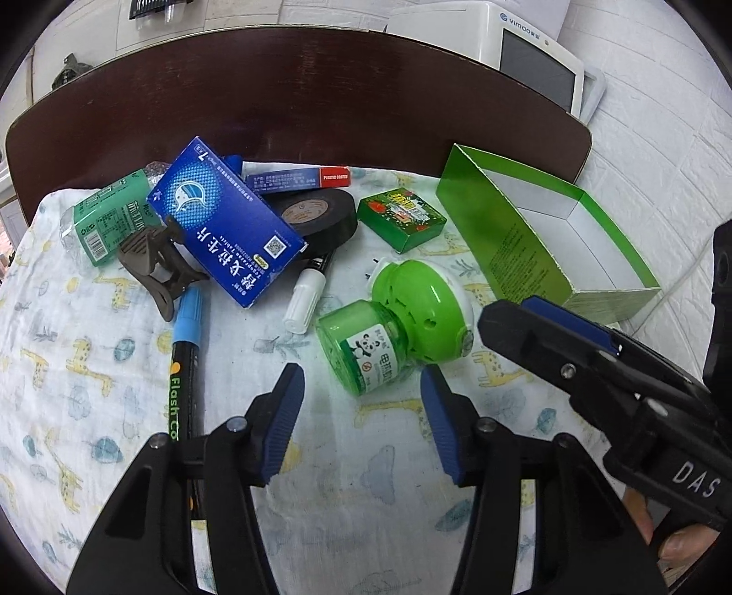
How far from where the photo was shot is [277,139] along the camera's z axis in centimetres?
22.3

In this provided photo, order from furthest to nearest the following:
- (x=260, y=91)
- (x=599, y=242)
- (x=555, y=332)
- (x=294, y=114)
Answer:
1. (x=599, y=242)
2. (x=294, y=114)
3. (x=260, y=91)
4. (x=555, y=332)

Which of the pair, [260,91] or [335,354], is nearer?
[335,354]

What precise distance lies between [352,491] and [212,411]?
0.267ft

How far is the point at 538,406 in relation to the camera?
15.7 centimetres

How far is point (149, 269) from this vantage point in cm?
10.3

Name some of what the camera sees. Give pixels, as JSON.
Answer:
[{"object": "giraffe cloth", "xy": [91, 366]}]

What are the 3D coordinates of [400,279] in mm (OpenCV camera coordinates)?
(16, -10, 139)

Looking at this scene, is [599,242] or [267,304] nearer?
[267,304]

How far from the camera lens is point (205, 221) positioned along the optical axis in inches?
5.49

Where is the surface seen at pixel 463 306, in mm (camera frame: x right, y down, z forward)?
(45, 3, 126)

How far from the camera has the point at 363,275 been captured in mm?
201

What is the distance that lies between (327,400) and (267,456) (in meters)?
0.076

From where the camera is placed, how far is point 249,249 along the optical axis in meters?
0.147

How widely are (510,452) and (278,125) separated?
28.0 cm

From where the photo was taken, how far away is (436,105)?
8.73 inches

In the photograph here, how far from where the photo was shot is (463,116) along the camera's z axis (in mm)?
234

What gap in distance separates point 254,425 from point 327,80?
0.257 meters
